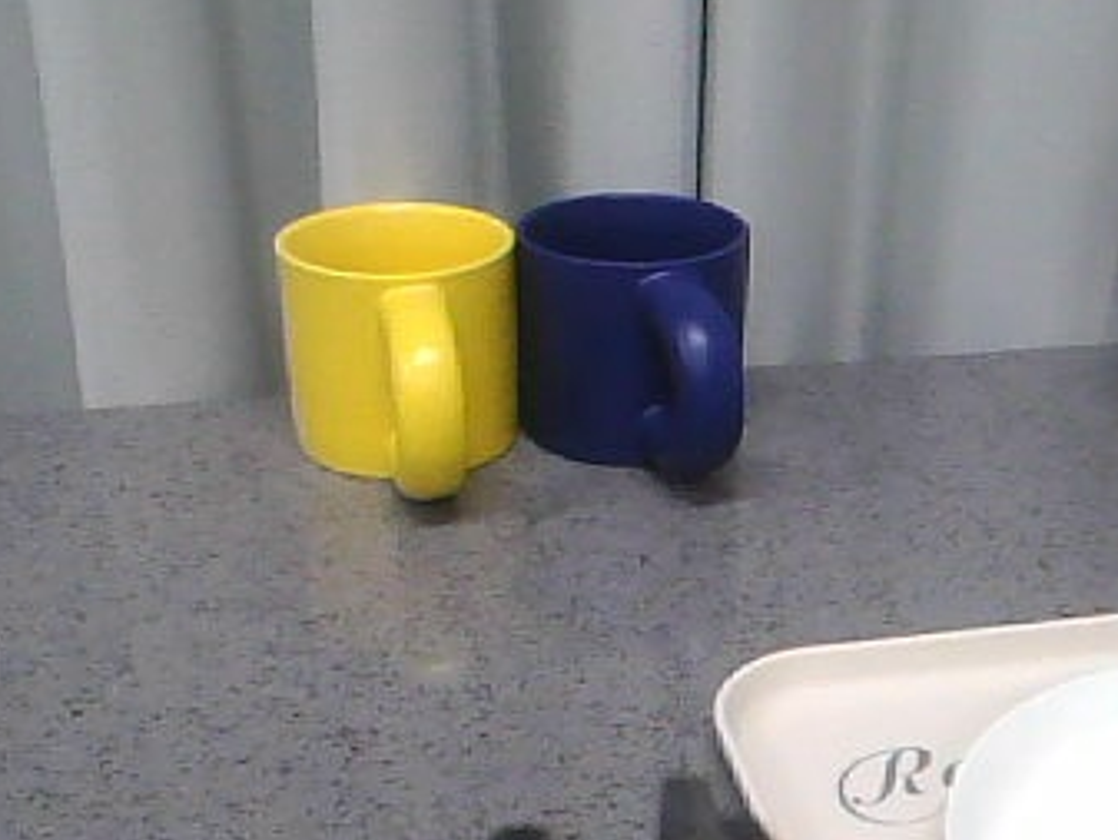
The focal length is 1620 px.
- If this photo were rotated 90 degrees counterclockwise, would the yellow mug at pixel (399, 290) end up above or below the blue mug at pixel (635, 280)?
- Below
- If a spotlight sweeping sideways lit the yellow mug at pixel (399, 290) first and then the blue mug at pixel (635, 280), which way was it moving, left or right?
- Right
